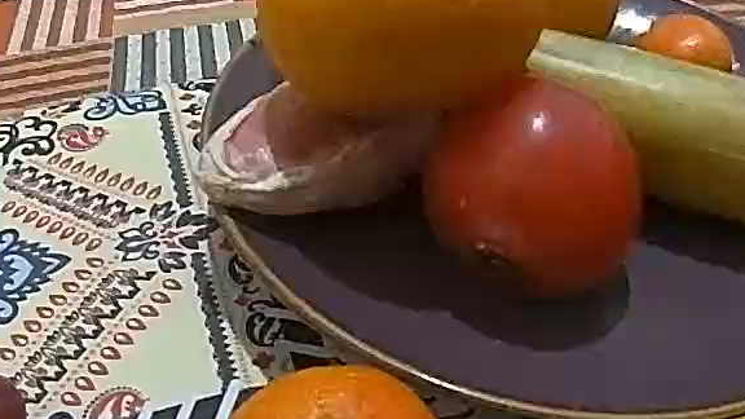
<question>In this image, is the red fruit at pixel (533, 190) narrower than 3.3 centimeters? Return a boolean.</question>
<answer>false</answer>
<question>If you stretched a string from the dark plate at pixel (721, 318) straight to the red fruit at pixel (533, 190), how long would it be (centimeters)?</question>
<answer>about 6.0 centimeters</answer>
